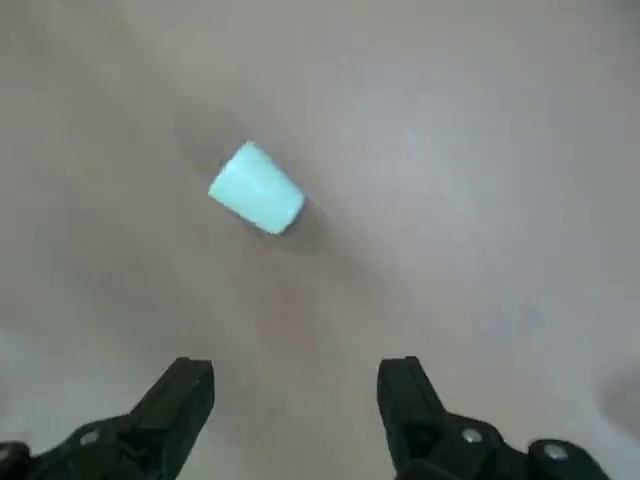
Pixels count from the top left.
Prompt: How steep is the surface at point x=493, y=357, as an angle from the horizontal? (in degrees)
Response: 0°

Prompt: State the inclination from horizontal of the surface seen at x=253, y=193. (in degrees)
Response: 15°

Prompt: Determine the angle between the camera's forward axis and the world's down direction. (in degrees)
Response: 11°

